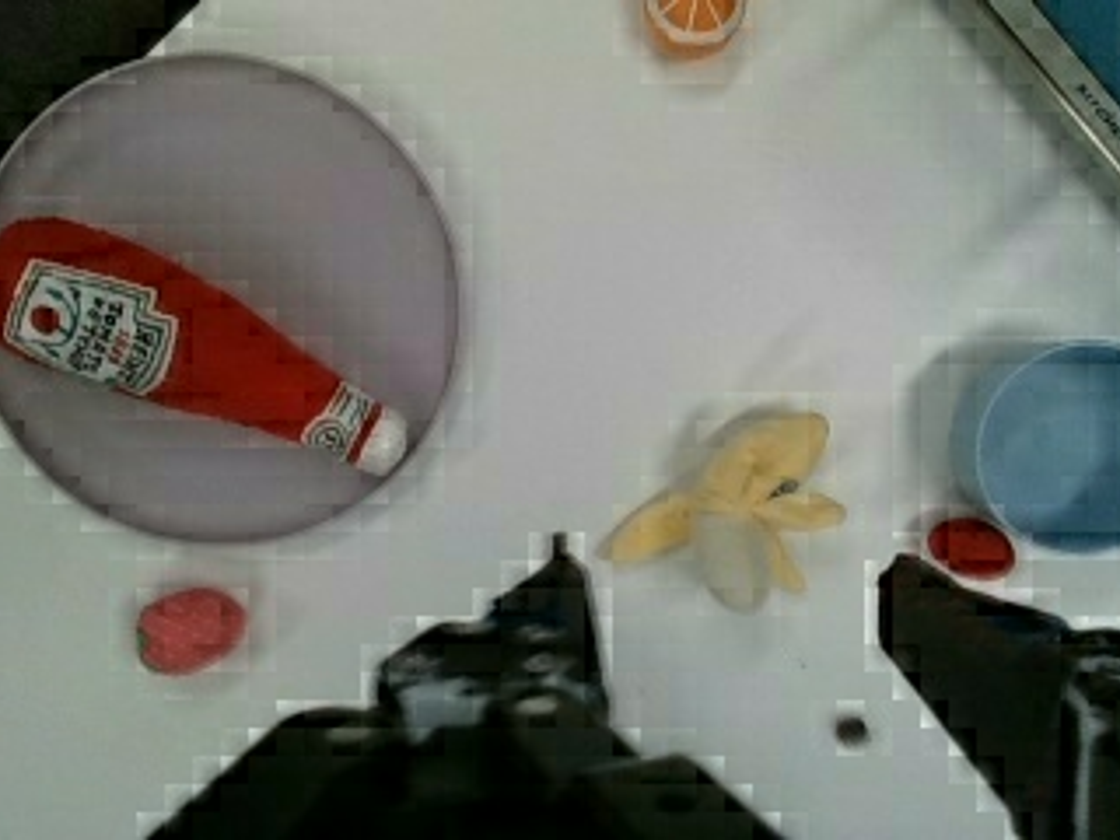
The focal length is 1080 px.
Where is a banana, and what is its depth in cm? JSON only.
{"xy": [736, 509], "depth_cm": 55.7}
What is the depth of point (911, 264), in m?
0.57
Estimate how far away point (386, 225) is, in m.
0.57
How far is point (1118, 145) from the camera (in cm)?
56.0
